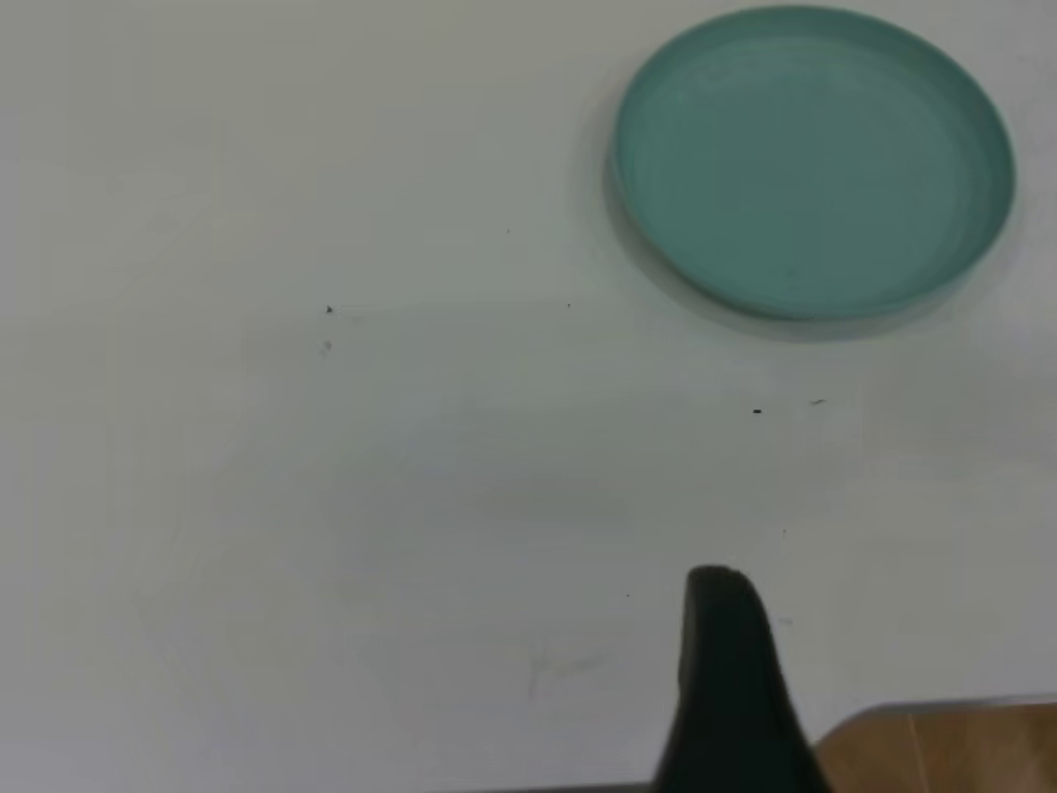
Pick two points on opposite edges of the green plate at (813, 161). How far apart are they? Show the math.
Real size ~ 20.2 cm
Opposite edges: (613, 162), (1013, 162)
Size in the image = 1013 - 613 = 400 px
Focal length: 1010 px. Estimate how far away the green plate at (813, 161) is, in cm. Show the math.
Distance = focal length * real size / size in the image = 1010 * 20.2 / 400 = 51.0 cm
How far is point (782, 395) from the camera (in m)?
0.473
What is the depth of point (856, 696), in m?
0.414
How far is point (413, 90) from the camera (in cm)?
55.8
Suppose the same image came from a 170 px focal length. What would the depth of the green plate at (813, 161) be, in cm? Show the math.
Distance = focal length * real size / size in the image = 170 * 20.2 / 400 = 8.6 cm
